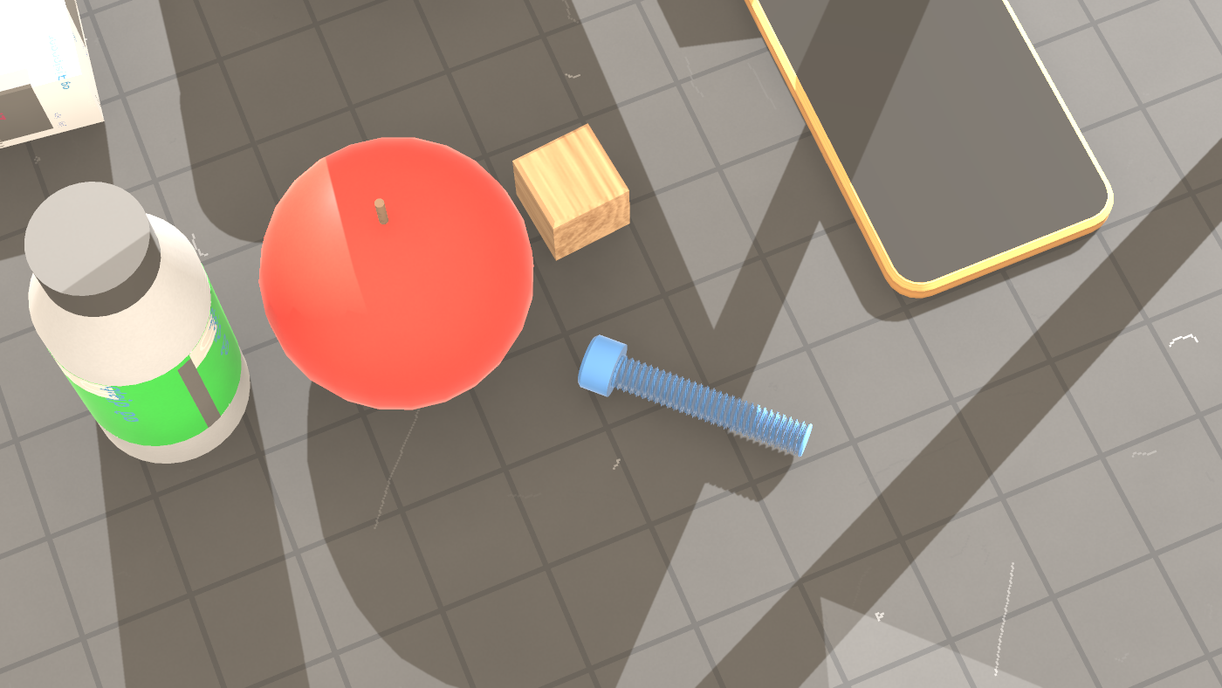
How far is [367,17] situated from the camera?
0.666m

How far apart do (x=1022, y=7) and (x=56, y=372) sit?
0.996 ft

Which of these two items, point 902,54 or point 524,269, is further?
point 902,54

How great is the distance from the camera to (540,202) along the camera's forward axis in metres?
0.616

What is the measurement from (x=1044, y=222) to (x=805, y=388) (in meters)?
0.084

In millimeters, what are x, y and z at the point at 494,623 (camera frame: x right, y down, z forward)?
(-31, 75, 596)

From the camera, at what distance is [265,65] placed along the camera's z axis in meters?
0.660

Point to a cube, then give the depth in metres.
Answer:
[572,191], 0.617 metres

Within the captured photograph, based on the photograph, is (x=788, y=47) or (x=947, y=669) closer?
(x=947, y=669)

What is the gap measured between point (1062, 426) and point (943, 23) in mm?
127

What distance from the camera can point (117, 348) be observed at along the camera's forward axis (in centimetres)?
54.3

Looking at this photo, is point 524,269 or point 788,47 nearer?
point 524,269

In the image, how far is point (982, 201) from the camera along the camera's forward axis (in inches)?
24.86

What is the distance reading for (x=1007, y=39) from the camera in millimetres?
651

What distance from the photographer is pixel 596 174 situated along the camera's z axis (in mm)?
618

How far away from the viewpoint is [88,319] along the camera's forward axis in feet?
1.758

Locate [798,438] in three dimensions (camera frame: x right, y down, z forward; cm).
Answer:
(5.1, 2.6, 60.3)

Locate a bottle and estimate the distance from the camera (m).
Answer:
(133, 324), 0.540 m

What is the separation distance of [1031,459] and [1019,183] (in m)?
0.081
